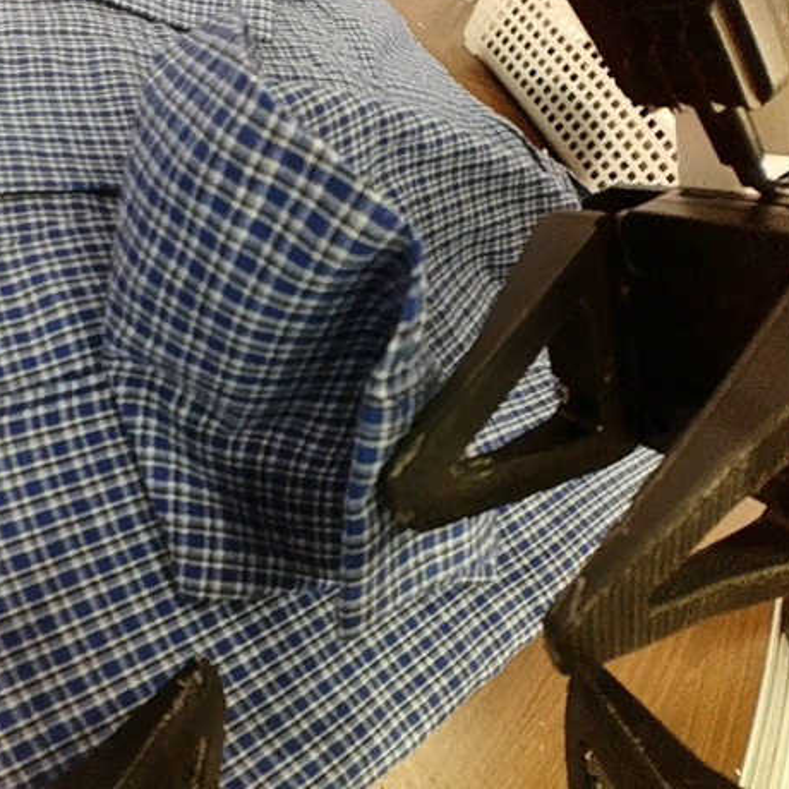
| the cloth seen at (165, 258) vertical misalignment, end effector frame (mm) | up by 66 |
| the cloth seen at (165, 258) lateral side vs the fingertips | left |
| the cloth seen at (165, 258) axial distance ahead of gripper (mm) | 51 |
